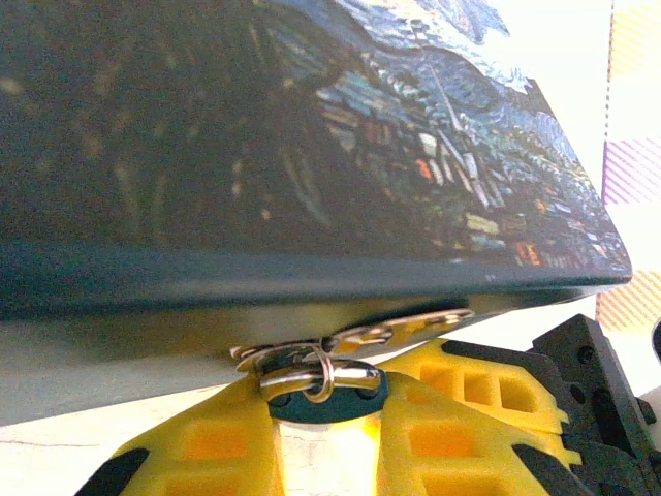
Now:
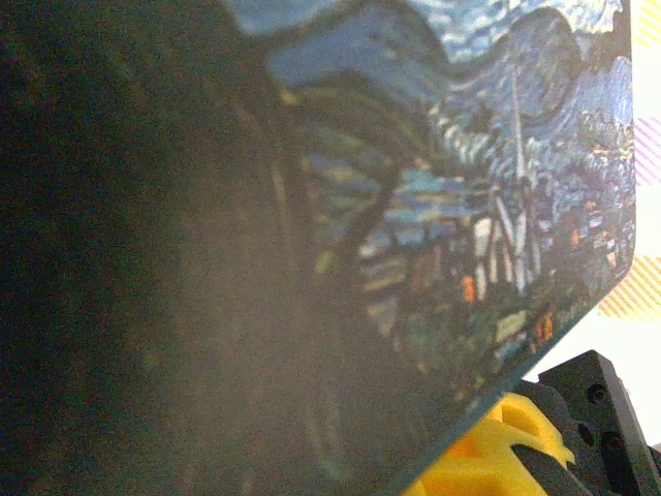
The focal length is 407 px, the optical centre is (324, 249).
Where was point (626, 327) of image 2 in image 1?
[628, 338]
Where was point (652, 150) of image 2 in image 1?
[638, 166]
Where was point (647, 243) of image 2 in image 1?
[641, 255]
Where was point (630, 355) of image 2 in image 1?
[635, 367]
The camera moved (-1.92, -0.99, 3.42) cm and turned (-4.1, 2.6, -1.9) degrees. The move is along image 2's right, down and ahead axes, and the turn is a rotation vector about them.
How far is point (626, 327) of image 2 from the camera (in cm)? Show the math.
In image 1: (628, 338)
Lens distortion: small
With the camera's turn undone = (628, 338) rotated by (4.1, -2.6, 1.9) degrees = (594, 315)
Shift in x = 594 - 626 = -32 px
Pixels from centre = 594 - 324 = 270 px
Depth = (focal length * move right - pixels from centre * move ahead) / shift = (407 * (-1.92) - 270 * 3.42) / (-32) = (-781.44 - 923.4) / (-32) = -1704.84 / (-32) = 53.3 cm
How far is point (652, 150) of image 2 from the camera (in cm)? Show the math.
In image 1: (638, 166)
Lens distortion: small
With the camera's turn undone = (638, 166) rotated by (4.1, -2.6, 1.9) degrees = (617, 149)
Shift in x = 617 - 652 = -35 px
Pixels from centre = 617 - 324 = 293 px
Depth = (focal length * move right - pixels from centre * move ahead) / shift = (407 * (-1.92) - 293 * 3.42) / (-35) = (-781.44 - 1002.06) / (-35) = -1783.5 / (-35) = 51.0 cm
